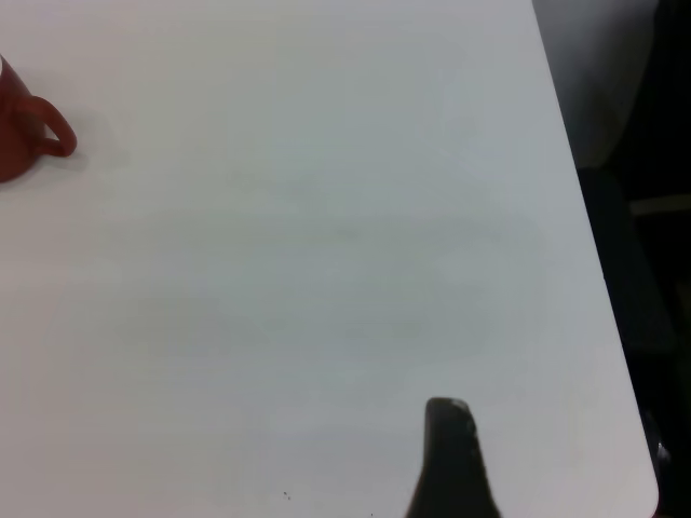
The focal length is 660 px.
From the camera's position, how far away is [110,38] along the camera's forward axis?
2.144 feet

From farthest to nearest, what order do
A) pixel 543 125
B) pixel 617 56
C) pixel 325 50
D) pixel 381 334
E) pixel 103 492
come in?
1. pixel 617 56
2. pixel 325 50
3. pixel 543 125
4. pixel 381 334
5. pixel 103 492

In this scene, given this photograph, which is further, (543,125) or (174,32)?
(174,32)

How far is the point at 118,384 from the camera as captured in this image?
1.584 feet

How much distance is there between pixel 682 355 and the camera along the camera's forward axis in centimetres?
79.3

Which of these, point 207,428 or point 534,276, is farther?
point 534,276

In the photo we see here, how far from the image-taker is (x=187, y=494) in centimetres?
44.7

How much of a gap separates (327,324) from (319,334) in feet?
0.035

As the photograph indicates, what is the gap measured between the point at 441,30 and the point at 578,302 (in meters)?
0.316

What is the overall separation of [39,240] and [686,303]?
0.788 metres

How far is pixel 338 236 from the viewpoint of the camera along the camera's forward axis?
0.549 metres

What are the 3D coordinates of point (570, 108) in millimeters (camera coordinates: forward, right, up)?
(1245, 434, 294)

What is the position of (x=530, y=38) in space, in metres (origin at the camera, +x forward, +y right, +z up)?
(0.666, 0.192, 0.228)

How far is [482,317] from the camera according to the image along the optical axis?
51.6cm

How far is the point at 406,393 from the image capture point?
19.10 inches

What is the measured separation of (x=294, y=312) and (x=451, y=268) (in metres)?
0.134

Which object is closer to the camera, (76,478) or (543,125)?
(76,478)

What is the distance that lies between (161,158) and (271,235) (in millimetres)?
128

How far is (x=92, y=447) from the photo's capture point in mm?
461

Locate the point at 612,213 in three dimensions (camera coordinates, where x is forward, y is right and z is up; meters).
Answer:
(0.808, 0.333, 0.063)

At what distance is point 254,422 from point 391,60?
376mm

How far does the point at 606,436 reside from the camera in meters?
0.473

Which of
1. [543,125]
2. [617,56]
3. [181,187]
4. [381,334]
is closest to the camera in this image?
[381,334]
